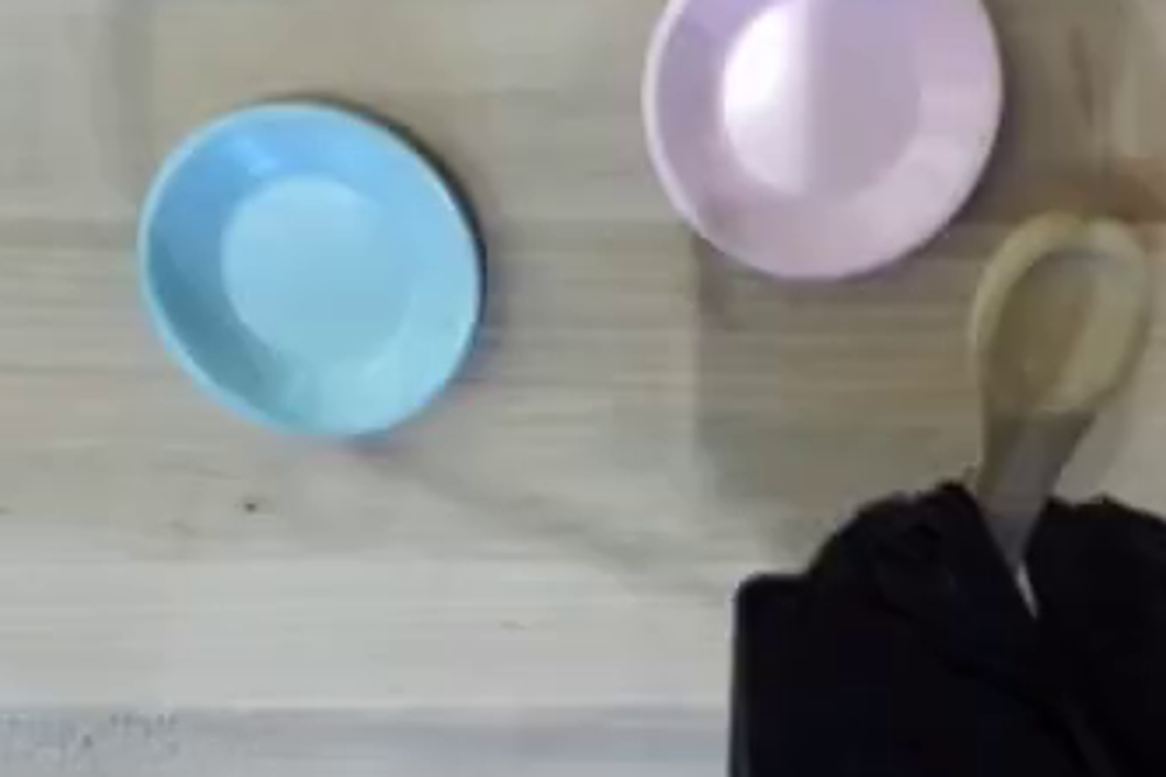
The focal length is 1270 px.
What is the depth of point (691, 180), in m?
0.29
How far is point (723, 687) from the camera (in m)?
0.35
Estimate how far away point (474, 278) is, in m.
0.30
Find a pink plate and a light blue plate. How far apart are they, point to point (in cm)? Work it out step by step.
Pink plate: pixel (821, 57), depth ≈ 28.5 cm
Light blue plate: pixel (309, 239), depth ≈ 30.0 cm
Offset in the image plane ≈ 12.5 cm
Depth offset = 30.0 - 28.5 = 1.5 cm
Distance = √(offset in the image plane² + depth offset²) = √(12.5² + 1.5²) = 12.6 cm
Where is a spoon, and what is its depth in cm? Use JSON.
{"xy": [1062, 299], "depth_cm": 31.0}
